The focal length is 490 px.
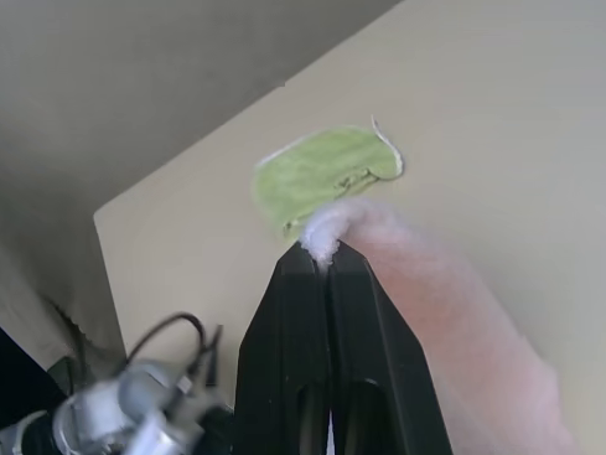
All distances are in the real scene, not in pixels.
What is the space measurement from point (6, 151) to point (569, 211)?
1.073 meters

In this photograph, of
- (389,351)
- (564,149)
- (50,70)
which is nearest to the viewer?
(389,351)

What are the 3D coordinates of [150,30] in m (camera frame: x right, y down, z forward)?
(-0.327, -0.423, 1.024)

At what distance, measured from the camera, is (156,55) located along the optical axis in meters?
1.056

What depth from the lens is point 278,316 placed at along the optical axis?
0.324ft

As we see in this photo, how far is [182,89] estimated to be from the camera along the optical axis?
1.120m

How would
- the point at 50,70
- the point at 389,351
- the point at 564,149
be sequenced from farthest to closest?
the point at 50,70 > the point at 564,149 > the point at 389,351

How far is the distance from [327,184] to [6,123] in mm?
804

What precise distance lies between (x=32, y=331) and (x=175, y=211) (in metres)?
0.784

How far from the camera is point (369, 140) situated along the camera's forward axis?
0.587 meters

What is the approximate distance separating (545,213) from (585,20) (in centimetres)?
27.4

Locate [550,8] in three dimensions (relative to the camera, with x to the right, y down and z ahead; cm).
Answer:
(30.2, -26.8, 60.4)

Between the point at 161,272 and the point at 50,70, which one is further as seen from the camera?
the point at 50,70

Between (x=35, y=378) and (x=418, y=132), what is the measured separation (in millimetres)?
706

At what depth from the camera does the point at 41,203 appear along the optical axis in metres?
1.115

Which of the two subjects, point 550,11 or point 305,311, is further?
point 550,11

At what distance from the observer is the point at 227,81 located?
1.151 metres

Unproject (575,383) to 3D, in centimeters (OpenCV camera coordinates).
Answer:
(20.2, 11.6, 37.0)

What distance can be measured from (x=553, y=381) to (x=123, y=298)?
47.7 centimetres

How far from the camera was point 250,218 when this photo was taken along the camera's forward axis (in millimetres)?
599

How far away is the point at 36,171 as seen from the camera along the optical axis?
107.5 cm

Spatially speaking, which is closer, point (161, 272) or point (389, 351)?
point (389, 351)

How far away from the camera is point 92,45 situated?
993 mm
